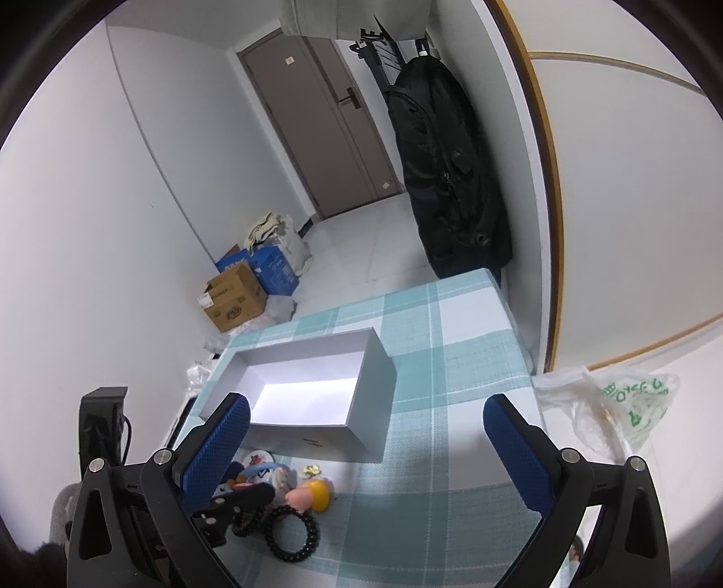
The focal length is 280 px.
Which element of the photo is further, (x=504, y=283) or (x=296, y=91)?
(x=296, y=91)

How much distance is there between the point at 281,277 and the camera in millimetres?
1471

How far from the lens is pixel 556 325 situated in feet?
1.25

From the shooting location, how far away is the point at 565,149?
0.22 m

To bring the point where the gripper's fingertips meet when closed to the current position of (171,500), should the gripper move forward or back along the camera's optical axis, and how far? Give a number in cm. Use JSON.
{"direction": "back", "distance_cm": 8.6}

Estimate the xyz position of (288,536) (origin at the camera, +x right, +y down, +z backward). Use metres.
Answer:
(-0.065, 0.182, -0.167)

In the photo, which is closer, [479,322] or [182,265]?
[479,322]

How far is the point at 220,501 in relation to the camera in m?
0.14

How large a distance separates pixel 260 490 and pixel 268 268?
1.34 metres

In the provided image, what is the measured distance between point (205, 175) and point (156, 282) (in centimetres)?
78.5

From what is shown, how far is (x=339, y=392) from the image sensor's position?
278mm

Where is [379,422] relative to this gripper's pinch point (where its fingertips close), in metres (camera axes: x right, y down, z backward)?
(0.008, 0.051, -0.084)

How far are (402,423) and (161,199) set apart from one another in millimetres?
1472

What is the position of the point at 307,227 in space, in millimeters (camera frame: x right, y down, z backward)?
(-575, -813, -2495)

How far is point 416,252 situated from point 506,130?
43.99 inches

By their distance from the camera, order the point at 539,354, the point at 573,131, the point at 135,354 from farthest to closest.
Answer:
the point at 135,354 → the point at 539,354 → the point at 573,131

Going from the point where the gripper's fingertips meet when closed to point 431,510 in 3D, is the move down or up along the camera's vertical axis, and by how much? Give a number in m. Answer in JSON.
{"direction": "down", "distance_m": 0.099}

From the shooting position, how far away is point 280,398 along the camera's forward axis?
12.04 inches

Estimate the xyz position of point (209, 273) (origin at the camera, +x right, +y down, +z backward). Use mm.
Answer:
(-841, -211, -1297)

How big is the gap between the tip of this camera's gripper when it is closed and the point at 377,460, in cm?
10.4

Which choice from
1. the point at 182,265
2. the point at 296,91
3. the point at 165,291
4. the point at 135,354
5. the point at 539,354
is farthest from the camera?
the point at 296,91

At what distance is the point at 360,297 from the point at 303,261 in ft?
2.23

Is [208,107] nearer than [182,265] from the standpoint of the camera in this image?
No

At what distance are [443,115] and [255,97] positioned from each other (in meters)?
2.50

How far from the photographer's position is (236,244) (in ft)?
5.04

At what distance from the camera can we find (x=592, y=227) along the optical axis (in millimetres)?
269

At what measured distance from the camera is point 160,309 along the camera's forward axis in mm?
976
